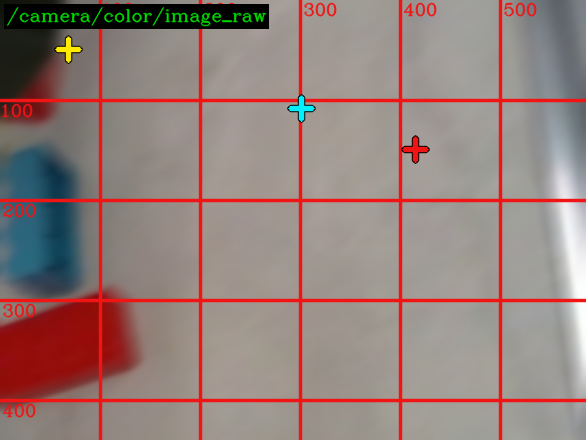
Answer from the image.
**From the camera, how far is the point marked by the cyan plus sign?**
32.8 cm

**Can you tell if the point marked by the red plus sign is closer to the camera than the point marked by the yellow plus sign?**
yes

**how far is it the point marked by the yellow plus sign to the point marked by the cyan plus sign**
13.9 cm

